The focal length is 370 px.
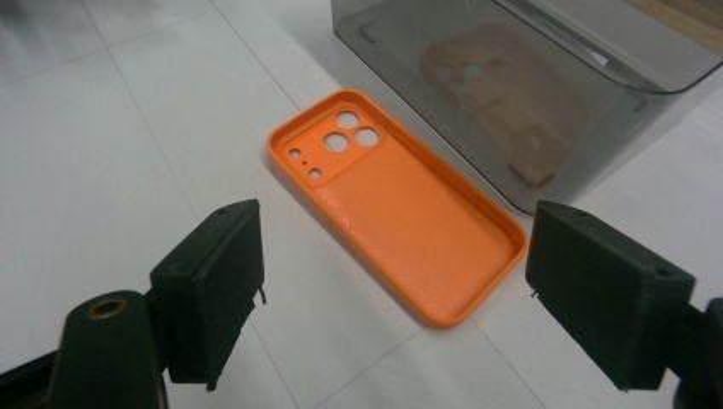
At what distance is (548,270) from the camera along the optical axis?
90mm

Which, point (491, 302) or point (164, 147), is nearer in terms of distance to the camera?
point (491, 302)

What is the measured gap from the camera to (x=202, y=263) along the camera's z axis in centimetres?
6.7

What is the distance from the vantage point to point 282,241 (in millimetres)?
210

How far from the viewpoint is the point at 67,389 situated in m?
0.047

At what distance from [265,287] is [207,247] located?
0.131m

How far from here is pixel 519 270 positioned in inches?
7.92

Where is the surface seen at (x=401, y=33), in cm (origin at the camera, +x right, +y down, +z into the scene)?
(2.4, -10.2, 22.1)

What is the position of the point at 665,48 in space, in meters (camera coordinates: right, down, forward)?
(0.241, -0.123, 0.291)

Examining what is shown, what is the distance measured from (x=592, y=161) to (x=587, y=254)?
0.108m

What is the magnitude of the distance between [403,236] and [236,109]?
14.7 centimetres

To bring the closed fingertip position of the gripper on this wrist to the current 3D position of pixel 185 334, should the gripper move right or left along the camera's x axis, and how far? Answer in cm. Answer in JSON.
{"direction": "left", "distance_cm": 4.0}

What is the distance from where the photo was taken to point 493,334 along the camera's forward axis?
0.185 meters

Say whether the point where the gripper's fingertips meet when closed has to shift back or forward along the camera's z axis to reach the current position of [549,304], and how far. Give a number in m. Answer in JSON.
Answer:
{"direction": "back", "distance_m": 0.023}

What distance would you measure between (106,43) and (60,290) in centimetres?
20.3

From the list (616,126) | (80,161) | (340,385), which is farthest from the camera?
(80,161)

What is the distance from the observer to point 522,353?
0.593 ft

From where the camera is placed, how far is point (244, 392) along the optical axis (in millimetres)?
171

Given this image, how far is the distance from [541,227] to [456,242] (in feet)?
0.382

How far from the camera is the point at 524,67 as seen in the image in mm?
159

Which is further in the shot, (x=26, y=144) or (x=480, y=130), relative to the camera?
(x=26, y=144)

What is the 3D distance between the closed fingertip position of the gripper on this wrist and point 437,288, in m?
0.096

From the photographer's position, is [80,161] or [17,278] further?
[80,161]

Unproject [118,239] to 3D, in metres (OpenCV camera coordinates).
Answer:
(-0.137, 0.020, 0.209)

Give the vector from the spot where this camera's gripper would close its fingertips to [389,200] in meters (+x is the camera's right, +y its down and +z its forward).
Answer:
(0.008, -0.009, 0.108)

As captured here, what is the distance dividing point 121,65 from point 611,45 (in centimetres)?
38.1

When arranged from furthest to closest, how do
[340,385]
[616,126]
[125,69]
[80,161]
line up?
[125,69] → [80,161] → [340,385] → [616,126]
